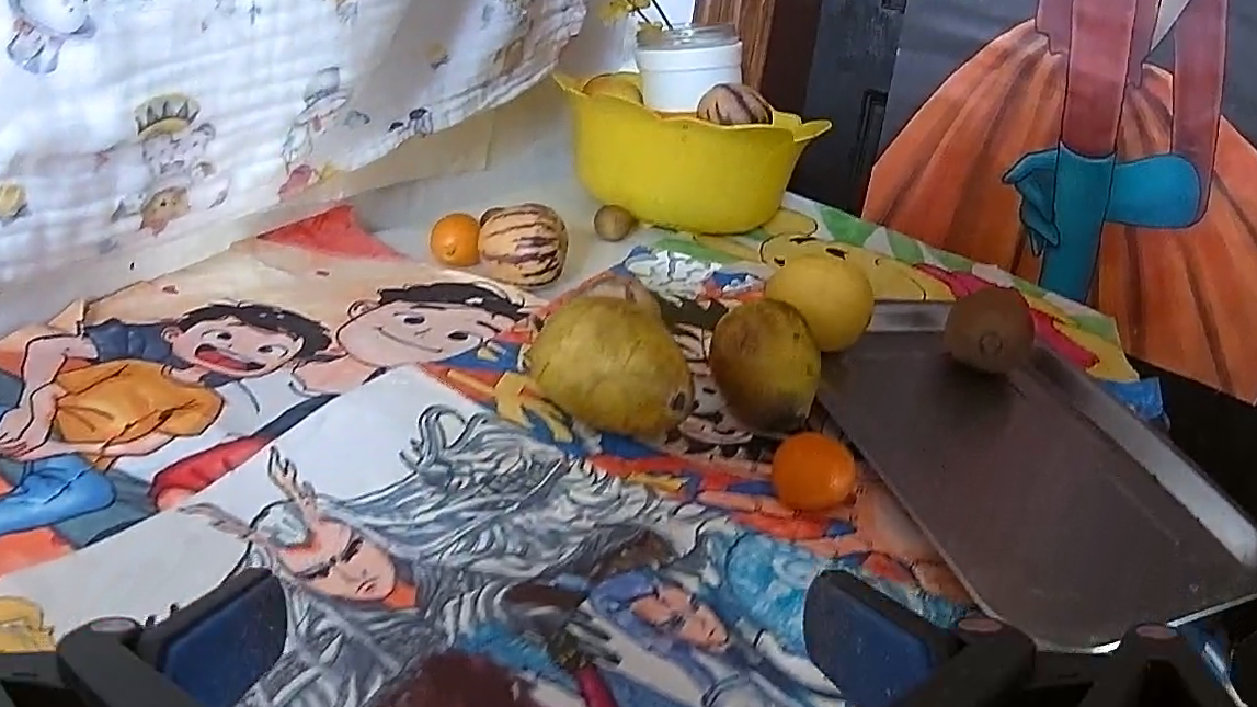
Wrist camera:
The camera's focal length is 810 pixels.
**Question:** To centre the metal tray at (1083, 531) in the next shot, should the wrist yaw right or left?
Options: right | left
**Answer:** right

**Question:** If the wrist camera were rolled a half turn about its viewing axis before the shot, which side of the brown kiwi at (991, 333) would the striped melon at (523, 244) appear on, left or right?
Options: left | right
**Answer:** right

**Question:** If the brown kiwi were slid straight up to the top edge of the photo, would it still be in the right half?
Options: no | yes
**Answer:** yes

